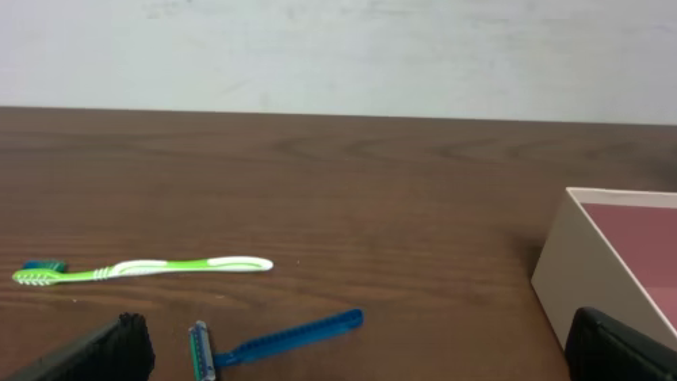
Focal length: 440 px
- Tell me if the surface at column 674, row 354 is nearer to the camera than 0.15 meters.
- Yep
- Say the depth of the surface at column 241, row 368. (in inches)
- I'd say 11.0 inches.
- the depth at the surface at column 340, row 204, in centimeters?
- Estimated at 43.7 centimeters.
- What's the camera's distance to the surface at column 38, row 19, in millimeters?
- Around 538 millimeters.
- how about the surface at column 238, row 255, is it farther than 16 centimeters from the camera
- Yep
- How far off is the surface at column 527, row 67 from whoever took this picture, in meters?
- Approximately 0.594 meters.
